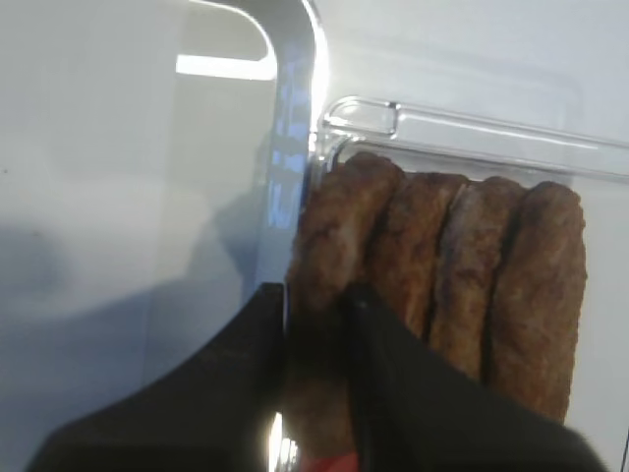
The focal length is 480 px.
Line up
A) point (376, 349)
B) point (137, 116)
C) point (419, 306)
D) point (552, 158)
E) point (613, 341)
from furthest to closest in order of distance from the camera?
point (613, 341) > point (552, 158) > point (137, 116) > point (419, 306) > point (376, 349)

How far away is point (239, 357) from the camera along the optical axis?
8.1 cm

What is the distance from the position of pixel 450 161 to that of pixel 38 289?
0.16 metres

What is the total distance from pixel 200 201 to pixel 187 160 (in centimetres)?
1.4

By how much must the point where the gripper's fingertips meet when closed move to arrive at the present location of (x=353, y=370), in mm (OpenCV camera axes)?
(8, 7, -20)

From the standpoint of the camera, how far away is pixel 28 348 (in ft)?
0.52

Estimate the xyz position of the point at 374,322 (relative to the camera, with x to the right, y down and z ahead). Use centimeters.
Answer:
(1.2, 2.0, 9.6)

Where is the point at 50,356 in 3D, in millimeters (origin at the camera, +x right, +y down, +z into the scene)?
(-89, 45, 162)

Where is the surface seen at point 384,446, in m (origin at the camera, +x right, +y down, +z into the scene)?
(0.009, 0.031, 0.066)

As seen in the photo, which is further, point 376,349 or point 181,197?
point 181,197

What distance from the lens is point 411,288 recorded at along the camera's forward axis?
0.412 feet

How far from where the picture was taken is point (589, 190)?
0.21m

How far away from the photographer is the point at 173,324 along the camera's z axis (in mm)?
171

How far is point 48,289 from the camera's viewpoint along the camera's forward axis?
0.522ft

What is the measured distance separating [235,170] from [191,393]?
11.1cm

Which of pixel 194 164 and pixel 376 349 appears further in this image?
pixel 194 164

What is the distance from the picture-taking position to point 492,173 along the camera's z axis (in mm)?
199

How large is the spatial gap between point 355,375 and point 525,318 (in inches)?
2.31

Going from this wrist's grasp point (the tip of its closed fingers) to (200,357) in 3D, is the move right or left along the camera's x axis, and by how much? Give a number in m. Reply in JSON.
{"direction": "left", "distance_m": 0.019}

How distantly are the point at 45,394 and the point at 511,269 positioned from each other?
0.508 ft

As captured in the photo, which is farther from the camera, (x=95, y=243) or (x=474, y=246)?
(x=95, y=243)

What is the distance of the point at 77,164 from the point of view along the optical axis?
157 millimetres

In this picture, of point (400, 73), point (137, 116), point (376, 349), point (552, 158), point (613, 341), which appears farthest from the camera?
point (613, 341)

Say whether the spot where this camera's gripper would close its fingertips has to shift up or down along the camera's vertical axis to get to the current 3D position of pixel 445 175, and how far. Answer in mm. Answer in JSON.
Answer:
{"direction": "up", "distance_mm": 39}

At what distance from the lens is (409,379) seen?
74mm

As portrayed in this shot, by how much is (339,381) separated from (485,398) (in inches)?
2.18

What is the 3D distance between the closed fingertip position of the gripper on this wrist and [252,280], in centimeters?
5.8
